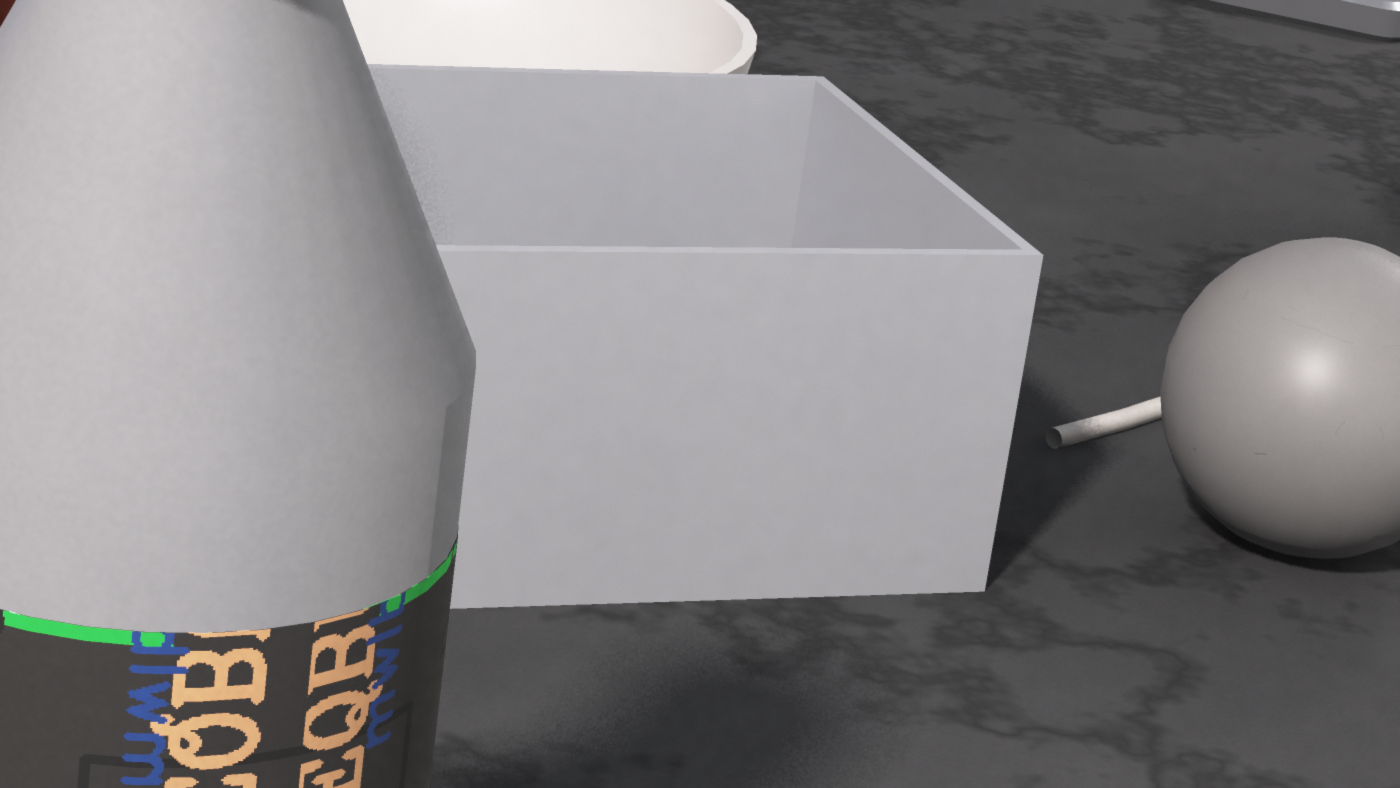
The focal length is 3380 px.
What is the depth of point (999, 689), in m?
0.536
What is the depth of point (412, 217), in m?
0.302
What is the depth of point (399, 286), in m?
0.297
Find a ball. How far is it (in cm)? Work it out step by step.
Location: (1293, 398)
Endpoints: (1279, 243), (1279, 551)
Size in pixels = 551 − 243 = 308 px
True size ≈ 5.4 cm
Depth = focal length × true size / size in pixels = 3380 × 5.4 / 308 = 59.3 cm
